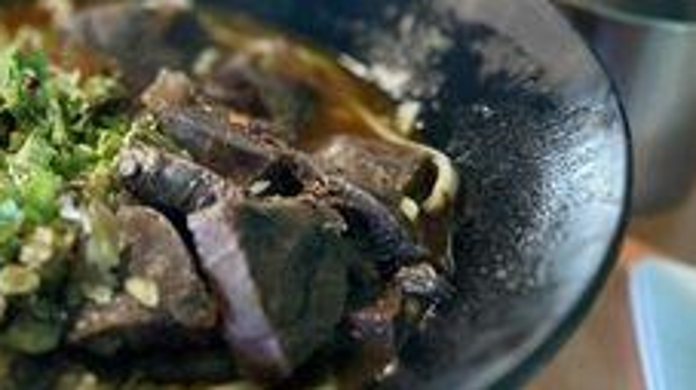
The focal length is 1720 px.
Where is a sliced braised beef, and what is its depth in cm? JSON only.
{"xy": [274, 277], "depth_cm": 32.0}
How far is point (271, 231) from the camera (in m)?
0.324
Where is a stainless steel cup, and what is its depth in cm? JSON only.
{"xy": [657, 16], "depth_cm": 44.2}
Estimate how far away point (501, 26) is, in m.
0.366
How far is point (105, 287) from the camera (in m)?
0.322
